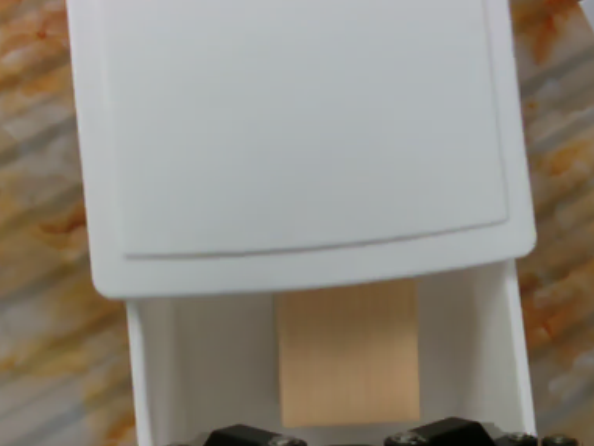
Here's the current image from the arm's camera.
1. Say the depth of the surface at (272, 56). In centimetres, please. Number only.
27
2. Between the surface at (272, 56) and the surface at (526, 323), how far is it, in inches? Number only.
11
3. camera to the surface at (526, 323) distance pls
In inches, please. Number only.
18
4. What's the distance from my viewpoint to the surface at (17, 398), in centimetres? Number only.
45
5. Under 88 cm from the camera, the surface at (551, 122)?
yes
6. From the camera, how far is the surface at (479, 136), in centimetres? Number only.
27
